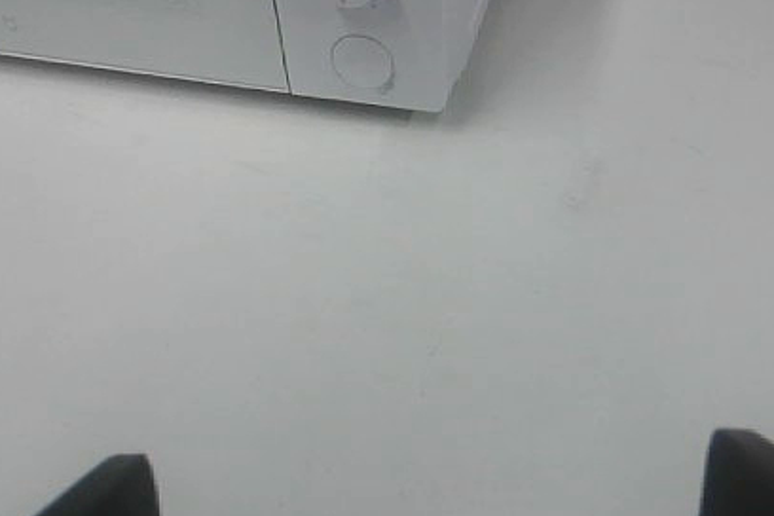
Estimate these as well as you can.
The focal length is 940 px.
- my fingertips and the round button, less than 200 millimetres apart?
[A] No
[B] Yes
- [A] No
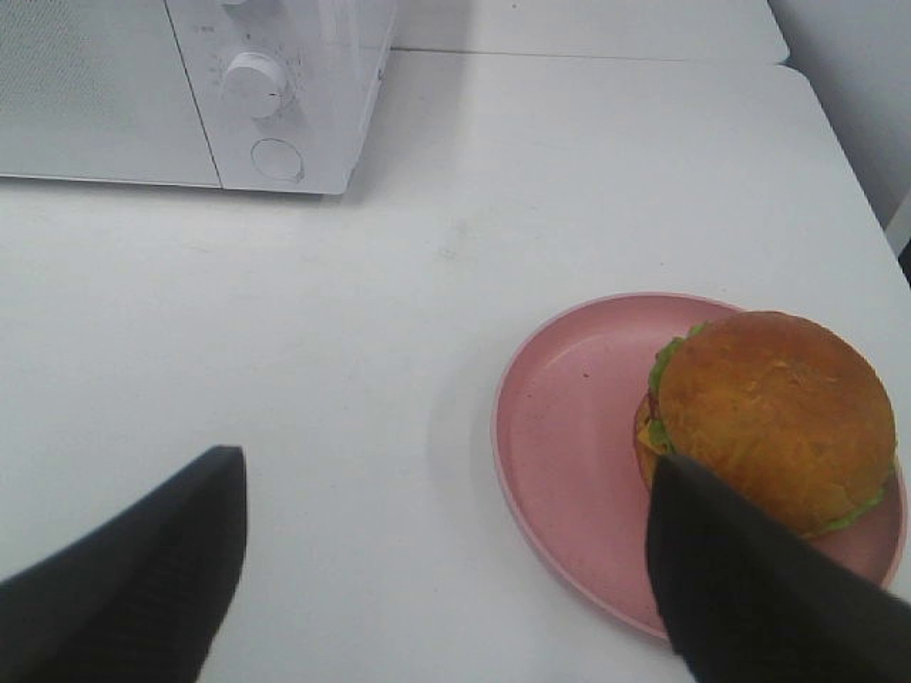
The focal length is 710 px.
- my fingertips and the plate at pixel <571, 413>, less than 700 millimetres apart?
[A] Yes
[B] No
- [A] Yes
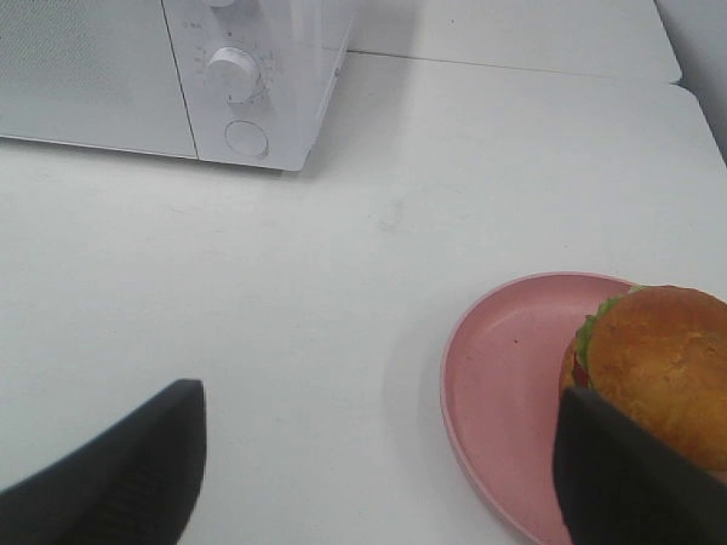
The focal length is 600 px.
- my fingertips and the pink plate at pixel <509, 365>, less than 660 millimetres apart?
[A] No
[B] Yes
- [B] Yes
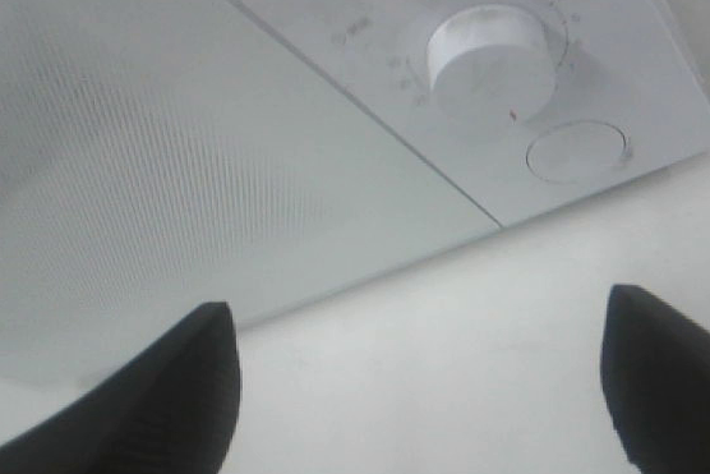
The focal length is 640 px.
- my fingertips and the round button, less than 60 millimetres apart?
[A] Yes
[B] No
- [B] No
